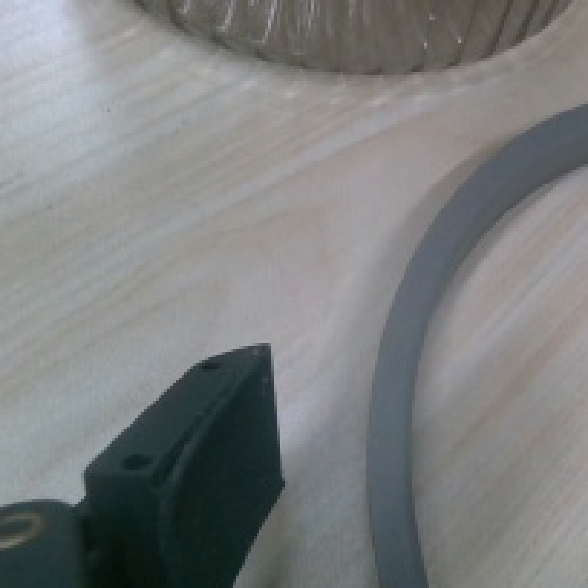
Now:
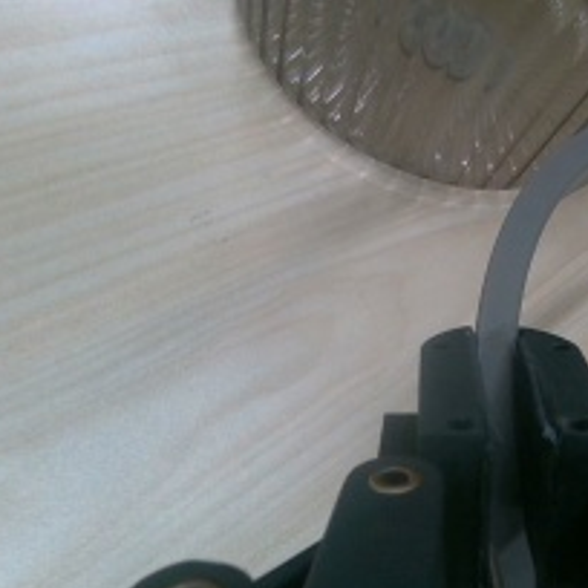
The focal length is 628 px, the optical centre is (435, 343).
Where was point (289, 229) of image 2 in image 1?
[147, 175]
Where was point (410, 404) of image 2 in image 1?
[354, 388]
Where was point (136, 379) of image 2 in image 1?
out of view
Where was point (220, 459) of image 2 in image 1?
hidden
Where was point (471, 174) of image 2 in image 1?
[397, 49]
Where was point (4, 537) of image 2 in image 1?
out of view
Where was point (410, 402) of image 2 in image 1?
[354, 384]
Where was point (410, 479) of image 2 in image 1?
on the gripper
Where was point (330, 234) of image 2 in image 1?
[208, 172]
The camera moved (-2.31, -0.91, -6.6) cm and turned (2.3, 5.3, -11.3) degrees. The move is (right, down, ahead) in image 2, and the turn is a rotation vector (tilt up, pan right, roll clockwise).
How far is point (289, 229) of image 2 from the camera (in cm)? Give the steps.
Match in image 1: (147, 175)
Lens distortion: small
Corrected for the turn = (147, 175) rotated by (-2.3, -5.3, 11.3) degrees = (116, 134)
Shift in x = 116 - 289 = -173 px
Pixels from centre = 116 - 435 = -319 px
Depth = (focal length * move right - pixels from centre * move ahead) / shift = (628 * (-2.31) - (-319) * (-6.6)) / (-173) = (-1450.68 - 2105.4) / (-173) = -3556.08 / (-173) = 20.6 cm
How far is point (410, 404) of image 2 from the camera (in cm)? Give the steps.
Match in image 1: (354, 388)
Lens distortion: small
Corrected for the turn = (354, 388) rotated by (-2.3, -5.3, 11.3) degrees = (284, 391)
Shift in x = 284 - 410 = -126 px
Pixels from centre = 284 - 435 = -151 px
Depth = (focal length * move right - pixels from centre * move ahead) / shift = (628 * (-2.31) - (-151) * (-6.6)) / (-126) = (-1450.68 - 996.6) / (-126) = -2447.28 / (-126) = 19.4 cm
